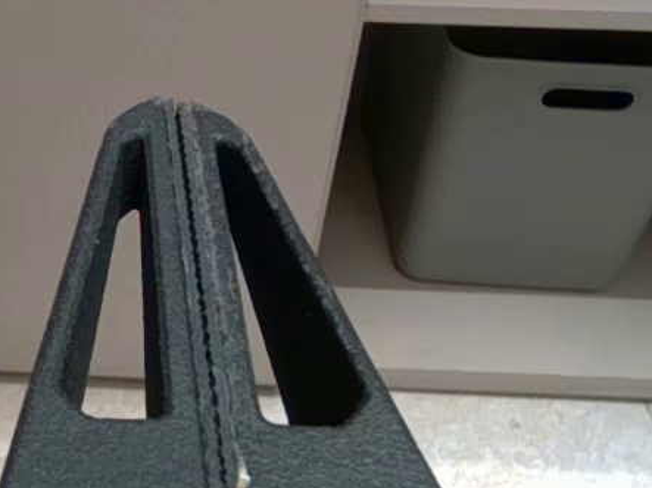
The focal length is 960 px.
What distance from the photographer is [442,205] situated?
3.271 ft

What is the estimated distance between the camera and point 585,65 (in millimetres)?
888

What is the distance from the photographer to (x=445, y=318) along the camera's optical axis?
1.058 metres

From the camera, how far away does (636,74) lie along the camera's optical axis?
2.963ft

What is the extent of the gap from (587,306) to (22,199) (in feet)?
2.063

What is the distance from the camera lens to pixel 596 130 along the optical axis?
94.2 centimetres

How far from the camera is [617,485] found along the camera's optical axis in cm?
99.2

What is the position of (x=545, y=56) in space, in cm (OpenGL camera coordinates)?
(19.2, 17.2, -92.0)

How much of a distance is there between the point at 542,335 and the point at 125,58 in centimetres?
57.3

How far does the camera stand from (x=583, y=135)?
94.6 cm

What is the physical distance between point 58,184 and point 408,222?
0.412 metres

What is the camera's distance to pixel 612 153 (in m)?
0.966

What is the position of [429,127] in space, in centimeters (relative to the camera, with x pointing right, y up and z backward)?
(9.4, 11.4, -95.0)

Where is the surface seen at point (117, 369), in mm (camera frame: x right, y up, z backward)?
(-195, -119, -888)

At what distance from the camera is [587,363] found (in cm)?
104.9
